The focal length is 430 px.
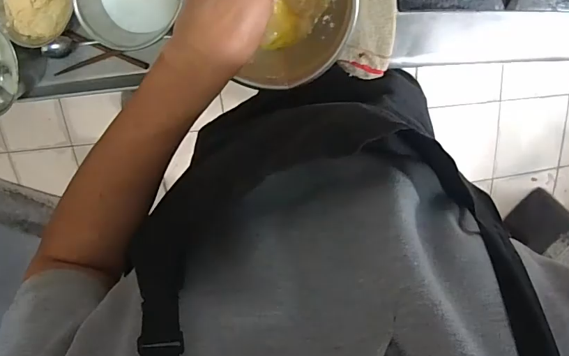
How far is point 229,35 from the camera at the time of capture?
340mm

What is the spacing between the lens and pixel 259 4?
34.1 cm

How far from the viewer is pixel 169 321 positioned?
0.202 metres

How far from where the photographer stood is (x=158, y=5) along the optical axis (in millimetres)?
421

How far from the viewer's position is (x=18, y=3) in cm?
38.9

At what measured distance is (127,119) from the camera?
13.27 inches

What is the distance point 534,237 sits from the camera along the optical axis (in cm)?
144.4

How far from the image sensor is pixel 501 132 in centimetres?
133.9
